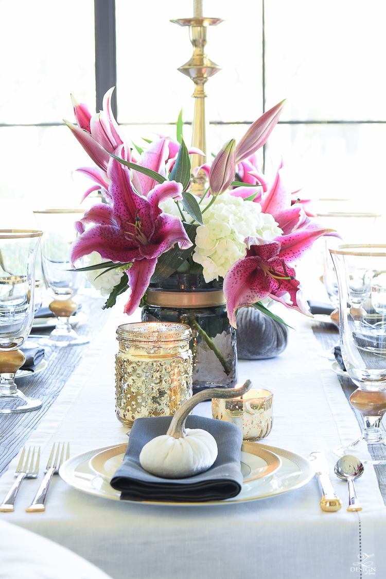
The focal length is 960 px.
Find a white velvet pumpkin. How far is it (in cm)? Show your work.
Location: (186, 441)
Opposite edges: (156, 475), (247, 379)
Size in pixels = √((247 − 156)² + (475 − 379)²) = 132 px
True size ≈ 13.8 cm
Distance from the camera = focal length × true size ÷ size in pixels = 960 × 13.8 ÷ 132 = 100.4 cm
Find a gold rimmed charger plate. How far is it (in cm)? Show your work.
Location: (248, 493)
Opposite edges: (63, 477), (312, 477)
Size in pixels = 312 − 63 = 249 px
True size ≈ 26.8 cm
Distance from the camera = focal length × true size ÷ size in pixels = 960 × 26.8 ÷ 249 = 103.3 cm
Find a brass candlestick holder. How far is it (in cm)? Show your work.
Location: (199, 79)
Opposite edges: (198, 17), (199, 196)
Size in pixels = √((199 − 198)² + (196 − 17)²) = 179 px
True size ≈ 29.1 cm
Distance from the camera = focal length × true size ÷ size in pixels = 960 × 29.1 ÷ 179 = 156.1 cm
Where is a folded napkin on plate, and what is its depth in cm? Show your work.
Location: (181, 487)
Opposite edges: (115, 471), (239, 460)
Size in pixels = √((239 − 115)² + (471 − 460)²) = 124 px
True size ≈ 12.9 cm
Distance from the camera = focal length × true size ÷ size in pixels = 960 × 12.9 ÷ 124 = 99.9 cm
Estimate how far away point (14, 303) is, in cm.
132.6
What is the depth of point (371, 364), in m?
1.161
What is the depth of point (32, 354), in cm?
152.4
